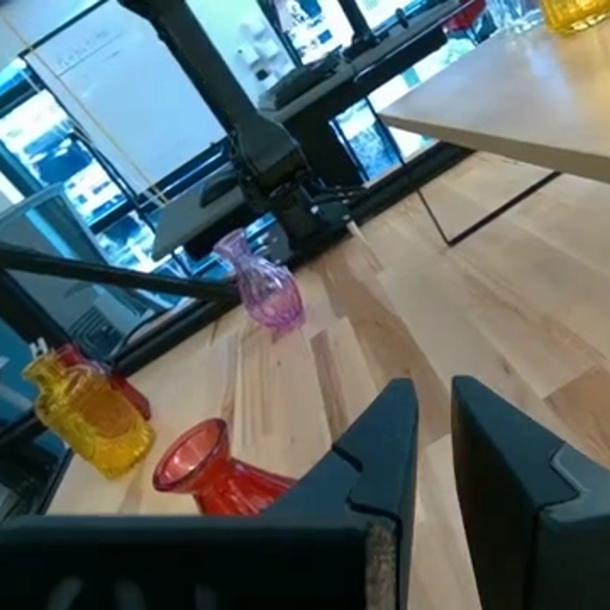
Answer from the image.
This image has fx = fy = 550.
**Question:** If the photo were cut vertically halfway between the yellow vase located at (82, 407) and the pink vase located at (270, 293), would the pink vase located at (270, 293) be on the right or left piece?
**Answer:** right

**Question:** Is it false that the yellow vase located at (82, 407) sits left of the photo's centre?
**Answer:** no

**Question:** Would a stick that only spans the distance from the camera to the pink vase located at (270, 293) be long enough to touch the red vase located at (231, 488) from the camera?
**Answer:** yes

